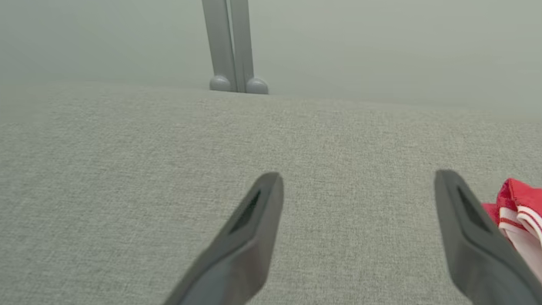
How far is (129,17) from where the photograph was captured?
706 millimetres

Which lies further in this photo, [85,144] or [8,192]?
[85,144]

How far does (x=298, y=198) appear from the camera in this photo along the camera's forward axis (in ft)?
0.91

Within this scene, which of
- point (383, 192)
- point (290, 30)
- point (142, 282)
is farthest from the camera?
point (290, 30)

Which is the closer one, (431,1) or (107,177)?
(107,177)

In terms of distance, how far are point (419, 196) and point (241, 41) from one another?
503 millimetres

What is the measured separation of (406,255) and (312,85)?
51.6 centimetres

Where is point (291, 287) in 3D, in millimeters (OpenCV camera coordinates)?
(12, 78, 221)

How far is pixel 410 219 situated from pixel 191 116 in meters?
0.23

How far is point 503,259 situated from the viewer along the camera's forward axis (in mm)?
70

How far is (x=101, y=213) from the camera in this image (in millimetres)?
275

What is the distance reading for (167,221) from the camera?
10.48 inches

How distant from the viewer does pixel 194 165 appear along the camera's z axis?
12.26 inches

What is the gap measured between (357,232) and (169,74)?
0.60m

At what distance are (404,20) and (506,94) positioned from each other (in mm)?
241

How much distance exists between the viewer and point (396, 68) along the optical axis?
2.145 ft

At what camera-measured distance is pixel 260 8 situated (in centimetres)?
64.8

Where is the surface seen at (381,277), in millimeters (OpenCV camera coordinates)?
(66, 76, 222)

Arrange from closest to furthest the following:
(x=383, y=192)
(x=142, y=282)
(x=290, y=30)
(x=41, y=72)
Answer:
(x=142, y=282) → (x=383, y=192) → (x=290, y=30) → (x=41, y=72)

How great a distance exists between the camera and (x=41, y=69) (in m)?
0.81

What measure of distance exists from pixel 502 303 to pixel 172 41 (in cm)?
72.4

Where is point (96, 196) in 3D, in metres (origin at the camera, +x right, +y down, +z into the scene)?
(-0.118, 0.031, 0.288)

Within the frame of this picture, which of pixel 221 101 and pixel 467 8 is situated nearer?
pixel 221 101
